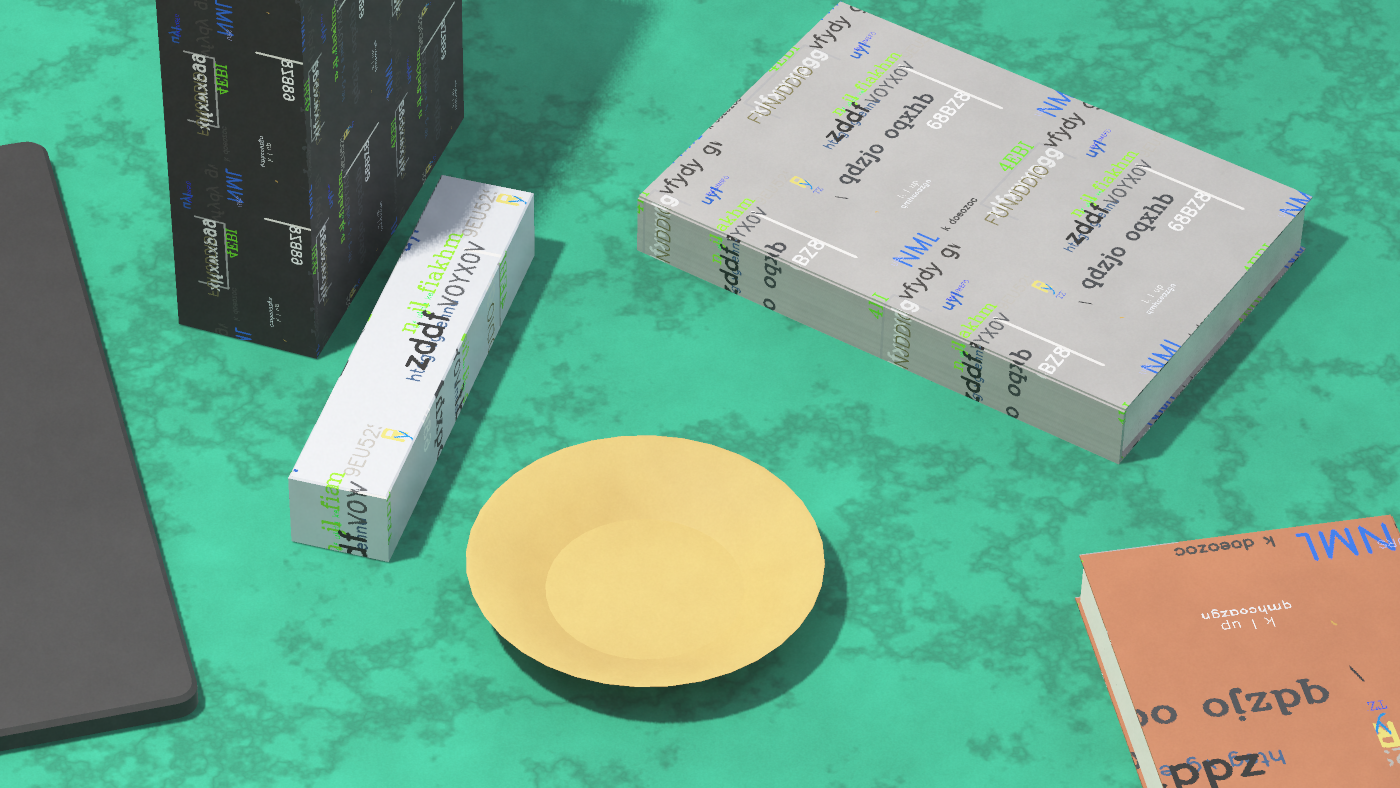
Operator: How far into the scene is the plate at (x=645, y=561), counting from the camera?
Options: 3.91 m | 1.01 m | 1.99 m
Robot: 1.99 m
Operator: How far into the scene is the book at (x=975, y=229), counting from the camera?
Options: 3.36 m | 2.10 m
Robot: 2.10 m
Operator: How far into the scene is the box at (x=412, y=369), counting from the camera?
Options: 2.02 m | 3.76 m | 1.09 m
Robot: 2.02 m
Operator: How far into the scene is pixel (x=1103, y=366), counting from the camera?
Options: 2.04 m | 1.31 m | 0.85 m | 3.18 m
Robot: 2.04 m
